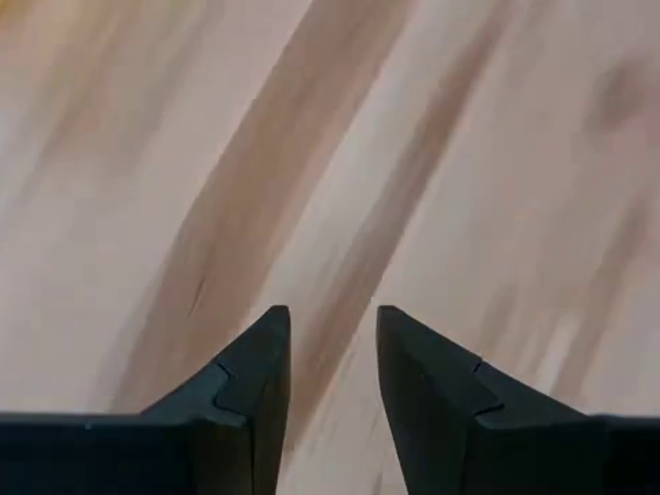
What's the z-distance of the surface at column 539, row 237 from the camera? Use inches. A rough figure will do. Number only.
8

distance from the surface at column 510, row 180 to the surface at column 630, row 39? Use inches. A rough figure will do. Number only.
4

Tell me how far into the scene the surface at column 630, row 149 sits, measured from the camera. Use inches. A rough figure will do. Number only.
9

